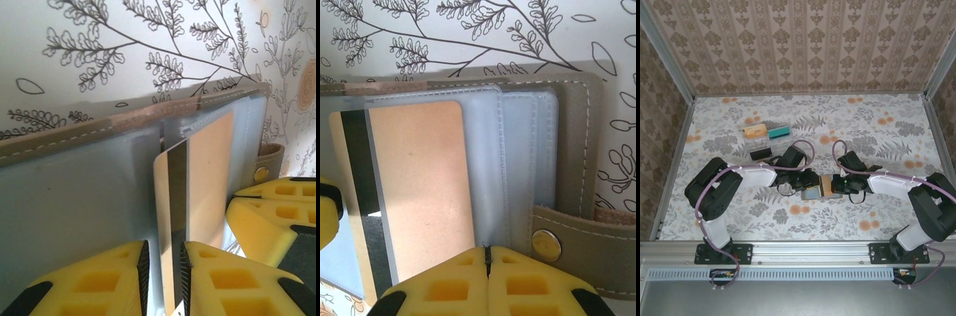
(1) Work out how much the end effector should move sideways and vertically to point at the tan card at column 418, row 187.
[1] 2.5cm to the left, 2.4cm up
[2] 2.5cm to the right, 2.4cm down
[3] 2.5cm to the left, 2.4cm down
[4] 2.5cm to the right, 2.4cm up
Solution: [1] 2.5cm to the left, 2.4cm up
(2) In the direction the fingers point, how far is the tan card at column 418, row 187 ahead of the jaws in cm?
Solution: 1.1cm
